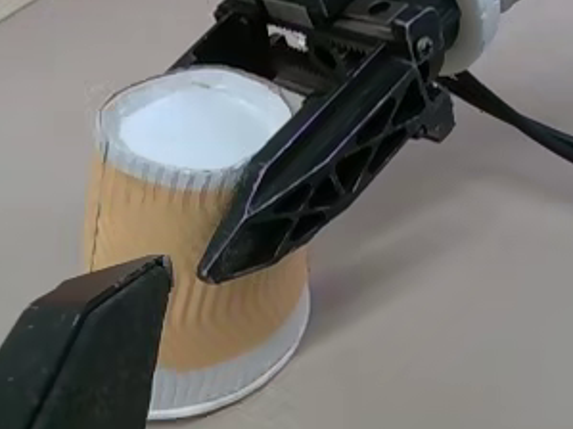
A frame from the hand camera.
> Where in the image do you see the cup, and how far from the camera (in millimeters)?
(x=202, y=244), 189mm
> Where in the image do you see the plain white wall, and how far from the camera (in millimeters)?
No plain white wall in view, so I can't say.
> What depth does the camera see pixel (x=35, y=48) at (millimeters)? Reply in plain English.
Pixel (x=35, y=48) lies at roughly 382mm from the camera.
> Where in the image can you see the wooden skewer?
I don't see the wooden skewer anywhere in the frame.
